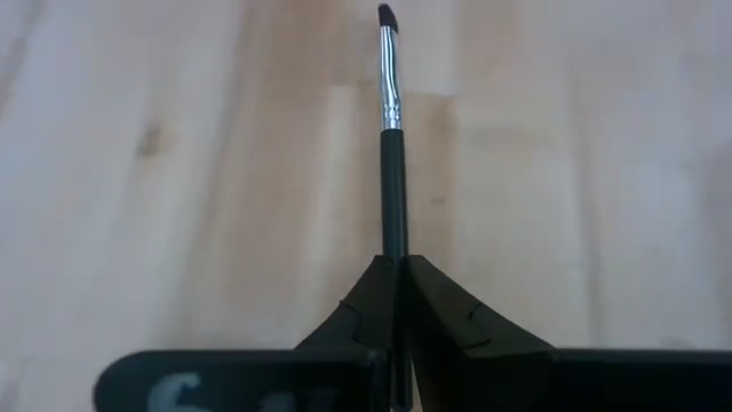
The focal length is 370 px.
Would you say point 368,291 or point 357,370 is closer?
point 357,370

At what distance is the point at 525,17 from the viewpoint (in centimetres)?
13.0

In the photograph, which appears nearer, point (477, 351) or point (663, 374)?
point (663, 374)

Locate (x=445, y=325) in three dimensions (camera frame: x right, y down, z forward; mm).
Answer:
(14, 21, 67)

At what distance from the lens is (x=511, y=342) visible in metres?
0.060

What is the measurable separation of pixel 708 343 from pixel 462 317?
9.0 cm

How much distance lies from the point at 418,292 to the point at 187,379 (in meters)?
0.057

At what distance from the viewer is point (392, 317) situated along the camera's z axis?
72 mm

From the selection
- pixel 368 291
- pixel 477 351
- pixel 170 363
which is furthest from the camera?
pixel 368 291

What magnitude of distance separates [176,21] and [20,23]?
2.14 inches

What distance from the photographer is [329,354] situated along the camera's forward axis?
35 millimetres

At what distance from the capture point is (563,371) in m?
0.035

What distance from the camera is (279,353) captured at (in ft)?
0.115

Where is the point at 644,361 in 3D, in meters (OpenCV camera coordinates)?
(0.026, 0.014, 0.035)

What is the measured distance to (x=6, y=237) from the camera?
115 millimetres

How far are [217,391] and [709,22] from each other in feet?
0.593

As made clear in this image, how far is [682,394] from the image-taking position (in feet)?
0.119

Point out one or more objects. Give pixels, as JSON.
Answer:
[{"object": "thin brush", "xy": [392, 126]}]
